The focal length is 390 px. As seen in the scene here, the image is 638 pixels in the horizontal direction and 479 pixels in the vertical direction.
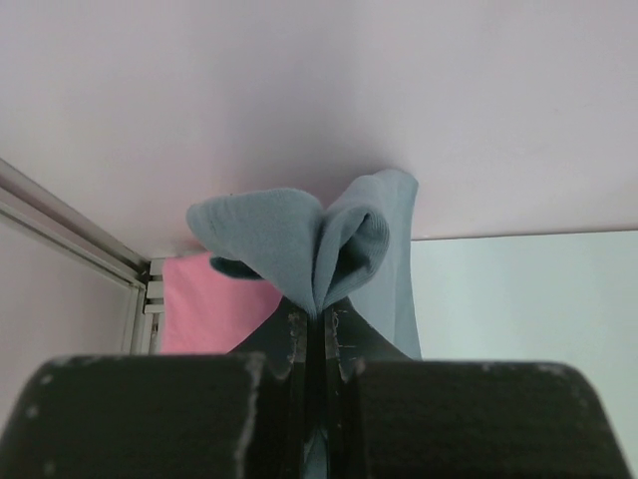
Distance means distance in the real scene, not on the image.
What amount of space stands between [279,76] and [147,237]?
28.4 cm

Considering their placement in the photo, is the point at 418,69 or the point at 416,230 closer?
the point at 418,69

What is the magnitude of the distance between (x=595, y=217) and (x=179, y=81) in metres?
0.429

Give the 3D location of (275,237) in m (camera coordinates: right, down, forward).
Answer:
(-0.014, -0.002, 0.116)

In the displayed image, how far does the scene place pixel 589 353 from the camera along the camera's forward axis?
0.400m

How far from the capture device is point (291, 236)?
113 millimetres

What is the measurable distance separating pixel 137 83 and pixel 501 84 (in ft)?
0.701

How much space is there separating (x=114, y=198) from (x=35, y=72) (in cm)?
15.1

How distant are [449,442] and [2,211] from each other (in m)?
0.389

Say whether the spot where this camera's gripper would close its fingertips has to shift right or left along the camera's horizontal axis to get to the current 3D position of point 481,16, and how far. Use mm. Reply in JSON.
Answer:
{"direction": "right", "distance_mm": 80}

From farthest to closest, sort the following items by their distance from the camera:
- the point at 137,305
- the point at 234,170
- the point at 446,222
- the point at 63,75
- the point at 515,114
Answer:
the point at 137,305, the point at 446,222, the point at 234,170, the point at 515,114, the point at 63,75

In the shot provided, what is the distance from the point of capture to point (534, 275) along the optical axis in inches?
17.10

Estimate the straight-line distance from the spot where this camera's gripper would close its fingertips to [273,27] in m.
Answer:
0.131

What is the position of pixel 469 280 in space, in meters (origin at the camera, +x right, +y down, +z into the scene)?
(0.165, 0.043, 0.437)

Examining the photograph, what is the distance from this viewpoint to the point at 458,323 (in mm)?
419

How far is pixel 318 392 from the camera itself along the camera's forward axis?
0.322 feet

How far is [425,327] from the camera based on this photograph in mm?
420

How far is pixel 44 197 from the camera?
0.335 m

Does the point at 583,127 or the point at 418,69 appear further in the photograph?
the point at 583,127

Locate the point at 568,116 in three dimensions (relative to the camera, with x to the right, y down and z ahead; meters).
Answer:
(0.167, -0.086, 0.262)

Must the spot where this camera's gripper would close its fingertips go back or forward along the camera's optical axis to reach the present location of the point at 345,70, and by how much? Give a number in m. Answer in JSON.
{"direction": "forward", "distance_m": 0.069}

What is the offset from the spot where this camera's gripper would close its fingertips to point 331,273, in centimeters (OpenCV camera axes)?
(0.4, -0.9, -4.0)

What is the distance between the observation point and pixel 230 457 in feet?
0.098

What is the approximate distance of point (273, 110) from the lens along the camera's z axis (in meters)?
0.246

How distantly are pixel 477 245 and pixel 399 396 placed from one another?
1.489ft

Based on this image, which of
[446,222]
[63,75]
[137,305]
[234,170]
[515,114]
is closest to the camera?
[63,75]
